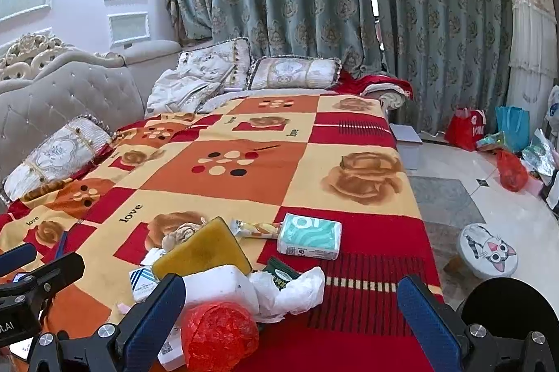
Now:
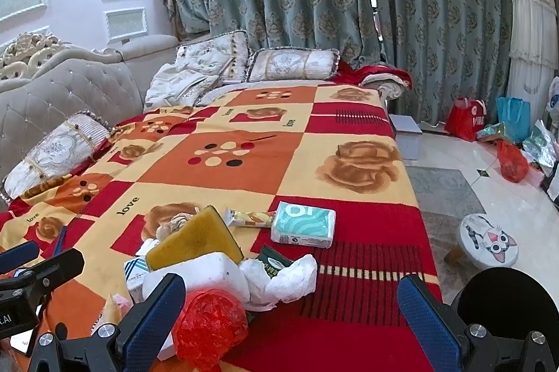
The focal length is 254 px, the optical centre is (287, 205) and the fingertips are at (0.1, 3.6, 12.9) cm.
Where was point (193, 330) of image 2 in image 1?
[206, 343]
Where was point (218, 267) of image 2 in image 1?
[230, 281]
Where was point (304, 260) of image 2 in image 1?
[313, 272]
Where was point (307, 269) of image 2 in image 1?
[316, 281]
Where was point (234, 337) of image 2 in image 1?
[246, 350]
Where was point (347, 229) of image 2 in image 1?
[352, 241]
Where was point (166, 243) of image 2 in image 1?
[173, 253]
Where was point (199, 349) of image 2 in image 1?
[210, 362]
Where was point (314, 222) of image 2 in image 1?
[321, 234]
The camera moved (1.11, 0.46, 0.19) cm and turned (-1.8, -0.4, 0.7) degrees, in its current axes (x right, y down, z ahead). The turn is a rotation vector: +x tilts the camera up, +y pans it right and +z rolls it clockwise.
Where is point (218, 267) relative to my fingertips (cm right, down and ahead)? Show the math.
Match in image 1: (230, 281)
Lens distortion: small
Corrected for the turn = (230, 281) rotated by (1.8, 0.4, -0.7) degrees = (233, 273)
Parallax in x = 233 - 218 = 15 px
Pixels from centre = 233 - 287 = -54 px
Depth = (focal length * move right - pixels from centre * move ahead) / parallax = (254 * 1.11 - (-54) * 0.19) / 15 = (281.94 - (-10.26)) / 15 = 292.2 / 15 = 19.5 cm
Right of the camera: about -5.6 cm
Down from the camera: about 5.0 cm
From the fingertips = (right, down, depth) - fingertips = (-5.6, 5.0, 19.5) - (0.1, 3.6, 12.9) = (-5.7, 1.4, 6.6) cm
If I closed now, would that point be between the fingertips? no
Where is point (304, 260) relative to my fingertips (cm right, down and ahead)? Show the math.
Match in image 1: (313, 272)
Lens distortion: small
Corrected for the turn = (313, 272) rotated by (1.8, 0.4, -0.7) degrees = (315, 263)
Parallax in x = 315 - 304 = 11 px
Pixels from centre = 315 - 287 = 28 px
Depth = (focal length * move right - pixels from centre * move ahead) / parallax = (254 * 1.11 - 28 * 0.19) / 11 = (281.94 - 5.32) / 11 = 276.62 / 11 = 25.1 cm
Right of the camera: about 1.8 cm
Down from the camera: about 5.6 cm
From the fingertips = (right, down, depth) - fingertips = (1.8, 5.6, 25.1) - (0.1, 3.6, 12.9) = (1.7, 2.0, 12.2) cm
If I closed now, would that point be between the fingertips? no
